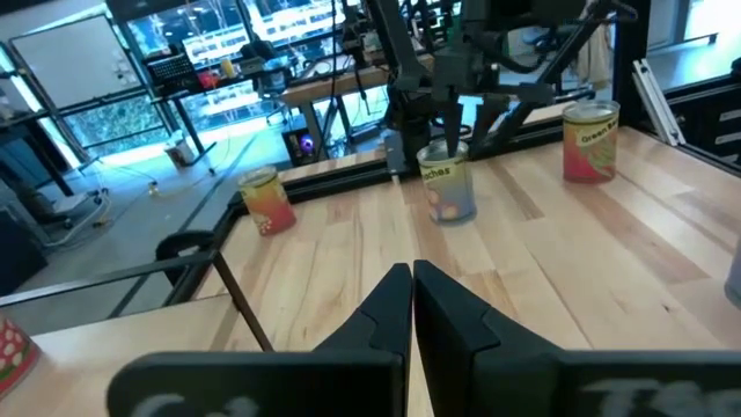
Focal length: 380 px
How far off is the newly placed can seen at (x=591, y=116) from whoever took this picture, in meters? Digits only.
0.477

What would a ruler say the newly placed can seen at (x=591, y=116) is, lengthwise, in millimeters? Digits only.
109

